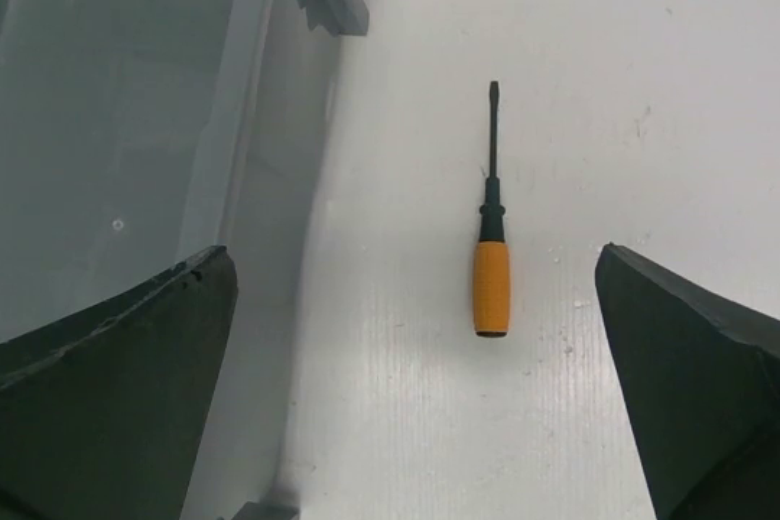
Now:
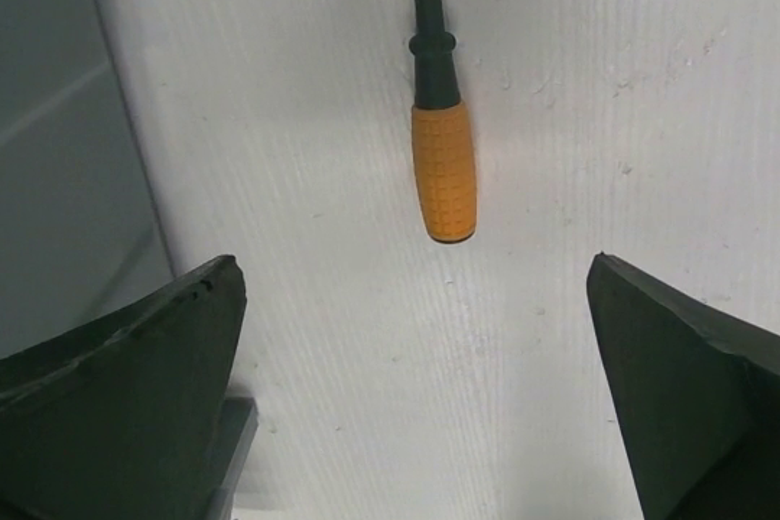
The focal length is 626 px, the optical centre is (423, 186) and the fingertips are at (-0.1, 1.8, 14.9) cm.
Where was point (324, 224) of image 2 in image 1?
[402, 335]
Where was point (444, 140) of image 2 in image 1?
[493, 259]
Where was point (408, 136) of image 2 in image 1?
[470, 268]
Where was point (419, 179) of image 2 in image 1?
[474, 288]
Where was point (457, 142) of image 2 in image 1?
[500, 263]
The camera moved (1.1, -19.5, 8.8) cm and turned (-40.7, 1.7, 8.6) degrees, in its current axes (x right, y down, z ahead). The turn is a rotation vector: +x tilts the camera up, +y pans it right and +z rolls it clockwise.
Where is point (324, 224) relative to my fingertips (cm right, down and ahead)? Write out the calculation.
Match in image 1: (402, 335)
Lens distortion: small
Without the rotation = (402, 335) rotated by (40.7, -1.7, -8.6) degrees = (368, -132)
Disparity in y = -132 - 224 = -356 px
Pixels from centre = -132 - 186 = -318 px
Depth = (focal length * move down - pixels from centre * move ahead) / disparity = (626 * (-19.5) - (-318) * 8.8) / (-356) = (-12207 - (-2798.4)) / (-356) = -9408.6 / (-356) = 26.4 cm
Right of the camera = (x - centre x) * depth / focal length = (324 - 423) * 26.4 / 626 = -4.2 cm
Down from the camera = (y - centre y) * depth / focal length = (224 - 186) * 26.4 / 626 = 1.6 cm
Offset = (right, down, depth) - fingertips = (-4.2, 1.6, 26.4) - (-0.1, 1.8, 14.9) = (-4.1, -0.2, 11.5) cm
Would the fingertips close on that exact spot? no
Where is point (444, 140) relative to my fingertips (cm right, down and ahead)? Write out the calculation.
Match in image 1: (493, 259)
Lens distortion: small
Without the rotation = (493, 259) rotated by (40.7, -1.7, -8.6) degrees = (459, -248)
Disparity in y = -248 - 140 = -388 px
Pixels from centre = -248 - 186 = -434 px
Depth = (focal length * move down - pixels from centre * move ahead) / disparity = (626 * (-19.5) - (-434) * 8.8) / (-388) = (-12207 - (-3819.2)) / (-388) = -8387.8 / (-388) = 21.6 cm
Right of the camera = (x - centre x) * depth / focal length = (444 - 423) * 21.6 / 626 = 0.7 cm
Down from the camera = (y - centre y) * depth / focal length = (140 - 186) * 21.6 / 626 = -1.6 cm
Offset = (right, down, depth) - fingertips = (0.7, -1.6, 21.6) - (-0.1, 1.8, 14.9) = (0.8, -3.4, 6.7) cm
Would the fingertips close on that exact spot? no
